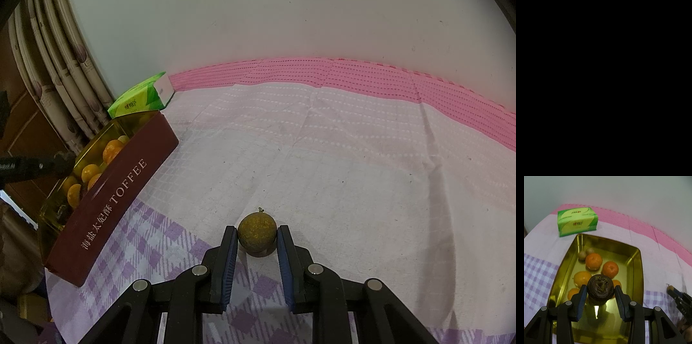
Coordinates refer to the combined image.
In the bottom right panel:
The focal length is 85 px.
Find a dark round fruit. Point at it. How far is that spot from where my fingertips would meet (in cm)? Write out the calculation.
Where the fingertips would meet: pixel (600, 286), depth ≈ 13.1 cm
Dark round fruit: pixel (600, 288), depth ≈ 11.0 cm
Ahead = object depth − fingertip depth = 11.0 − 13.1 = -2.1 cm
Right of the fingertips ≈ 0.0 cm
Down from the fingertips ≈ -0.3 cm
Total distance = √(ahead² + right² + down²) = √((-2.1)² + 0.0² + (-0.3)²) = 2.1 cm
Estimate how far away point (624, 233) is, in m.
0.32
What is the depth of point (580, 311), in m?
0.08
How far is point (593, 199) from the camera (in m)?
0.37
